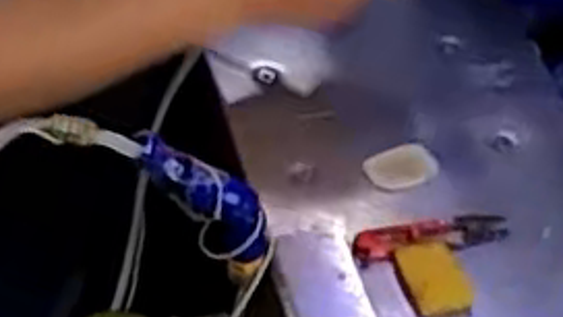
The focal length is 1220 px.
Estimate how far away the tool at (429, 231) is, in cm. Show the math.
Edge pixels: (351, 250), (507, 223)
Physical size parallel to the image plane ≈ 9.9 cm
Apparent size = √((507 − 351)² + (250 − 223)²) = 158 px
Distance = focal length × physical size ÷ apparent size = 1220 × 9.9 ÷ 158 = 76.4 cm
